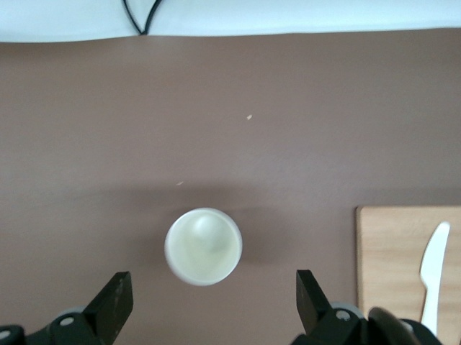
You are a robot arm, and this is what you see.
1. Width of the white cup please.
Approximately 8 centimetres.
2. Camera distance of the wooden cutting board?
Approximately 34 centimetres.
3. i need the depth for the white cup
It's 36 centimetres away.
